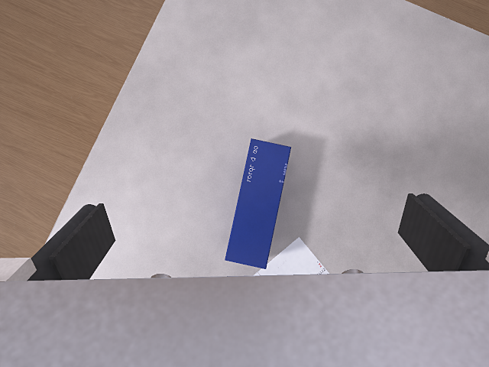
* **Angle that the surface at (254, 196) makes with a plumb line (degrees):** 90
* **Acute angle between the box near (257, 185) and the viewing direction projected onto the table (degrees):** 16
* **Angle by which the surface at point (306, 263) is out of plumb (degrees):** 90
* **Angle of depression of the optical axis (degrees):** 86
